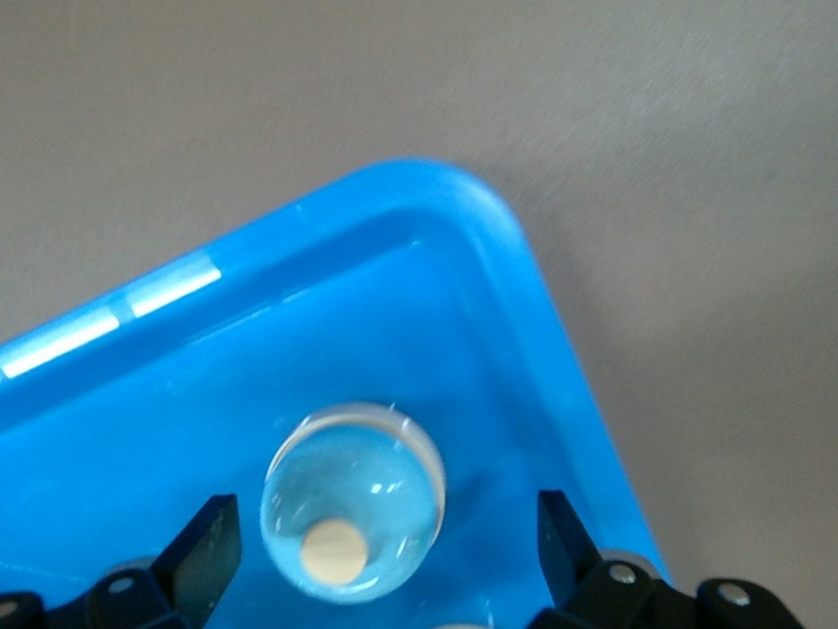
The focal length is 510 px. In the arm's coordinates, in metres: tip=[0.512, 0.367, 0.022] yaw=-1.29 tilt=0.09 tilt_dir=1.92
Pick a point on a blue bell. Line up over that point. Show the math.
Blue bell: pixel (352, 516)
Spot straight below the gripper: (388, 501)
Gap right in the picture ≈ -0.010 m
Gap up in the picture ≈ -0.001 m
Picture right, in the arm's axes = (cos(yaw), sin(yaw)) = (cos(-1.29), sin(-1.29)) = (0.277, -0.961)
Picture up, in the arm's axes = (-sin(yaw), cos(yaw)) = (0.961, 0.277)
Move = gap right × picture right + gap up × picture up = -0.010 × (0.277, -0.961) + (-0.001) × (0.961, 0.277) = (-0.004, 0.009) m
Goal = tip + move = (0.512, 0.367) + (-0.004, 0.009) = (0.508, 0.376) m
Length of the move = √((-0.004)² + 0.009²) = 0.010 m
Lined up before the move (within 0.02 m)? 0.010 < 0.02, so yes
